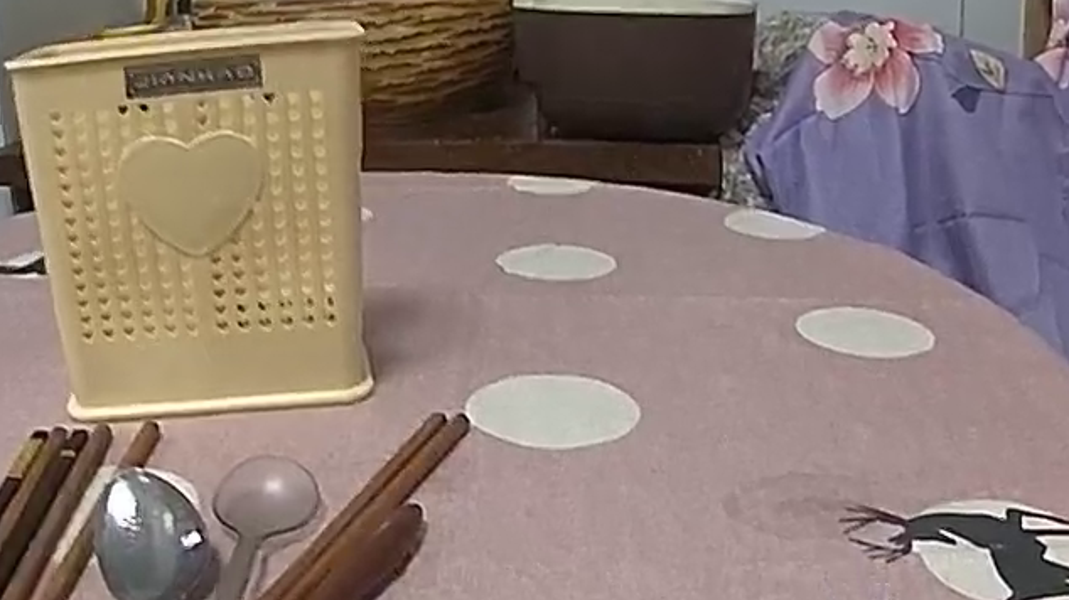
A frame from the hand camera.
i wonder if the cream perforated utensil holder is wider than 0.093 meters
Yep
